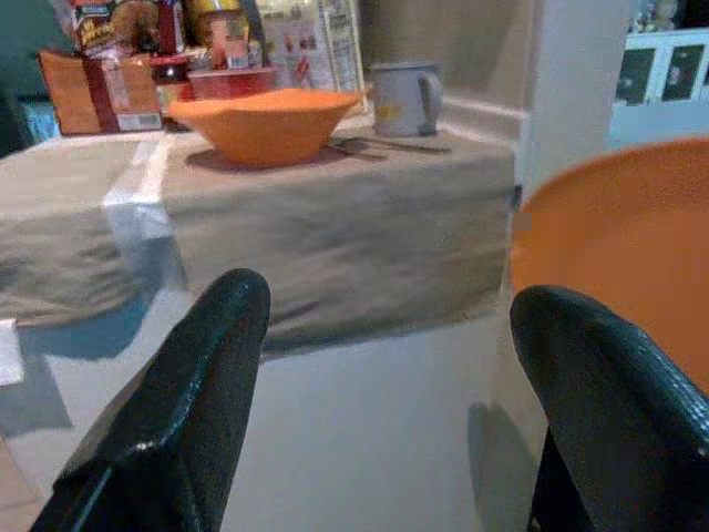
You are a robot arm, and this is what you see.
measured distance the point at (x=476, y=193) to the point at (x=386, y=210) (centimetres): 9.4
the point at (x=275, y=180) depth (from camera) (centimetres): 39.0
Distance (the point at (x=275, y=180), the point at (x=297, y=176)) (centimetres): 2.0
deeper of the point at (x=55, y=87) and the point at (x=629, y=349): point at (x=55, y=87)
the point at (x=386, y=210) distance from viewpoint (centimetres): 42.7
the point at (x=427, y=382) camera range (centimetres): 56.5
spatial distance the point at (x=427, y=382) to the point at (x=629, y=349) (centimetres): 51.5
